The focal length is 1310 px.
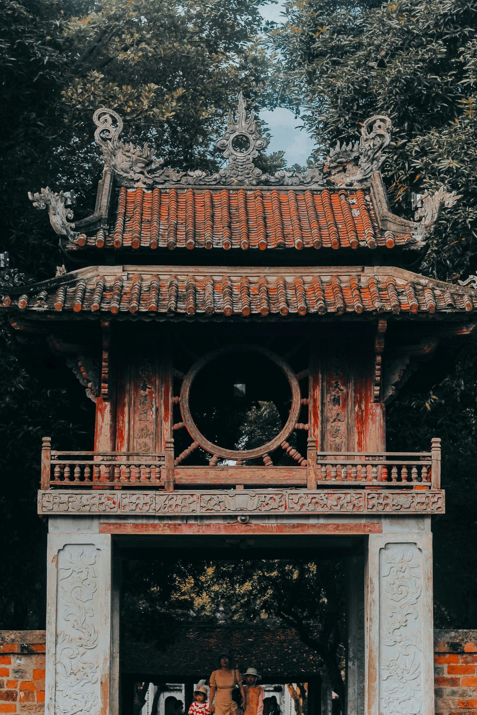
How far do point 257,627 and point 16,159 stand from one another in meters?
16.0

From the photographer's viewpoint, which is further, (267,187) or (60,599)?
(267,187)

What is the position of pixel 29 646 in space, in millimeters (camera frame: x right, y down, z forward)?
(-3089, 4268, 19488)

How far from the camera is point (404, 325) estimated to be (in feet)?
64.2

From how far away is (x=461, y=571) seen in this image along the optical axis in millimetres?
31211

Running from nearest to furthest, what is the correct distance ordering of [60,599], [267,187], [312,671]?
[60,599]
[267,187]
[312,671]

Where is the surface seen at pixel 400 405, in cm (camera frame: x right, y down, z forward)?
(341, 102, 2766)

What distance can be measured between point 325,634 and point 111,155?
16835 millimetres

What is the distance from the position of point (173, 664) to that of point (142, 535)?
17.2 meters

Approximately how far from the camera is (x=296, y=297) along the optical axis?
19091 millimetres

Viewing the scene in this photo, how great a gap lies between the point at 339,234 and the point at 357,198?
1502 mm

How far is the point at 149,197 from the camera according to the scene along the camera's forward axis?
72.0 feet

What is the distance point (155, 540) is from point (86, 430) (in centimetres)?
842

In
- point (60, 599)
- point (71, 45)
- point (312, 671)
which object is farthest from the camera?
point (312, 671)

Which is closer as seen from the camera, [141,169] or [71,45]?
[141,169]

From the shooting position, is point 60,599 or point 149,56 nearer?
point 60,599

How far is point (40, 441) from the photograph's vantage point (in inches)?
1053

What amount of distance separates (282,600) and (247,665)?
7.34ft

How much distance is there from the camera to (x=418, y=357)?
20090mm

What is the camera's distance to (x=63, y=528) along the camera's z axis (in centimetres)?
1866

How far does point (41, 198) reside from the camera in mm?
20224

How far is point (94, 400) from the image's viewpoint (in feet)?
65.5

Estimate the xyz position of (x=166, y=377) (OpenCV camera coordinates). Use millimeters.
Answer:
(-1080, 301, 19616)
